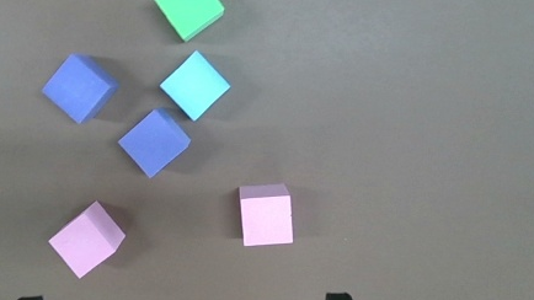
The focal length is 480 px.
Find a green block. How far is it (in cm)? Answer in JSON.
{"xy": [191, 5], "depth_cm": 55.1}
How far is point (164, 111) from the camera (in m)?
0.609
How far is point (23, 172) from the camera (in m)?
0.644
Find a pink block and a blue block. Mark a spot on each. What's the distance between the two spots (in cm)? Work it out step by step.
Pink block: pixel (92, 237), depth ≈ 58.7 cm
Blue block: pixel (81, 87), depth ≈ 56.9 cm
Difference in the image plane ≈ 18.4 cm
Depth difference = 58.7 - 56.9 = 1.8 cm
Distance = sqrt(difference in the image plane^2 + depth difference^2) = sqrt(18.4^2 + 1.8^2) = 18.5 cm
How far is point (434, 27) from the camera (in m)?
0.602
